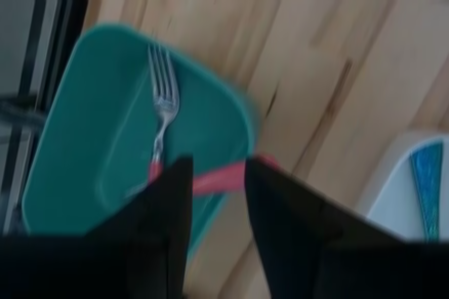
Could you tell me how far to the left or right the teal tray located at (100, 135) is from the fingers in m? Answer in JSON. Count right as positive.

{"right_m": -0.099}

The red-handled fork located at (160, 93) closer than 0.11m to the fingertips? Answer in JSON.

{"result": false}

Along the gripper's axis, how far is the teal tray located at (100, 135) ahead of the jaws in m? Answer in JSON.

{"result_m": 0.189}

